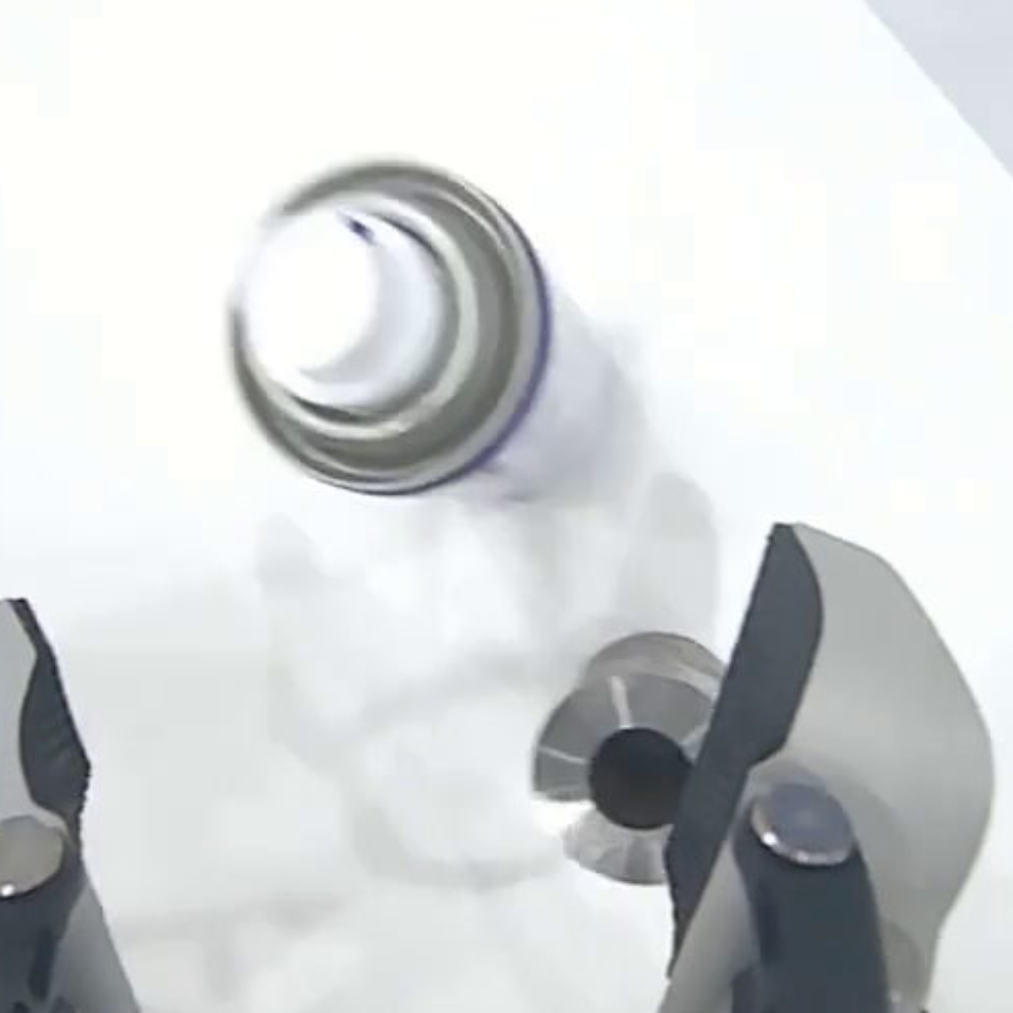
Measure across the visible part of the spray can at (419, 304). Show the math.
Real size ≈ 4.2 cm
Endpoints: (417, 492), (422, 170)
Apparent size = sqrt((422 - 417)^2 + (492 - 170)^2) = 322 px
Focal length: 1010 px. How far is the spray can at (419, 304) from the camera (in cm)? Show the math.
Depth = focal length * real size / apparent size = 1010 * 4.2 / 322 = 13.2 cm
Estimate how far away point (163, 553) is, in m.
0.251
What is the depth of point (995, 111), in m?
0.743
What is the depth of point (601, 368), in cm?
21.8
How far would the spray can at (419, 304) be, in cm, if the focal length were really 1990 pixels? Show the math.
Depth = focal length * real size / apparent size = 1990 * 4.2 / 322 = 26.0 cm
